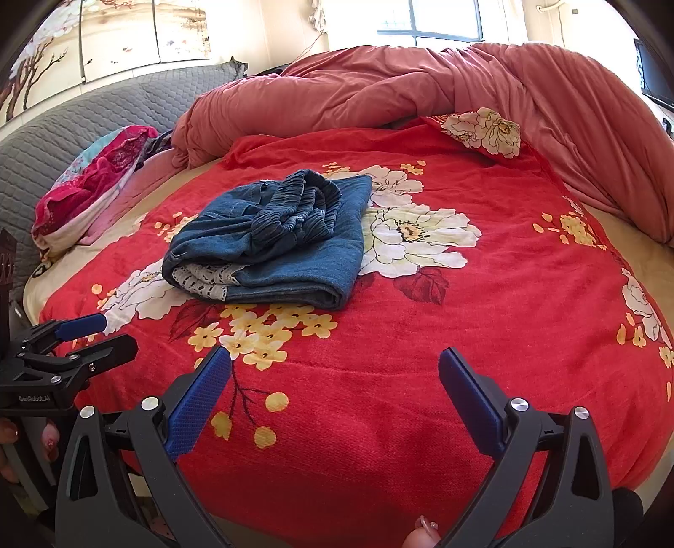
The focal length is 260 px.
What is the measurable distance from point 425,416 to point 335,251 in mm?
142

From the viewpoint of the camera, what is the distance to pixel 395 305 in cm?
17.5

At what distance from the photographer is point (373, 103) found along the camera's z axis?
47.9 centimetres

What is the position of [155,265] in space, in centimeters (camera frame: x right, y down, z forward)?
(-22.8, -1.6, 27.3)

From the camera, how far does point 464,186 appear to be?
33.2 centimetres

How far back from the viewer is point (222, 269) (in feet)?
0.69

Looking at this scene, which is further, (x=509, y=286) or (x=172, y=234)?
(x=172, y=234)

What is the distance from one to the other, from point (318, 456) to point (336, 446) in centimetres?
1.1

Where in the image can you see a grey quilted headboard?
(84,118)

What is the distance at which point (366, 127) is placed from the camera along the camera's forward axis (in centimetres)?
52.4

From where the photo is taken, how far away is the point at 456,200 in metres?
0.30

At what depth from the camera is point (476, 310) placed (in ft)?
0.53

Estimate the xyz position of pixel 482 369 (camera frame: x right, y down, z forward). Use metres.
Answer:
(0.085, 0.052, 0.124)

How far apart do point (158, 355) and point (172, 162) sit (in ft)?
3.09

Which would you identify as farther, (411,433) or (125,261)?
(125,261)

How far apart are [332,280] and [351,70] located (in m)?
0.71

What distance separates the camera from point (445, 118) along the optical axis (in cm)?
42.8
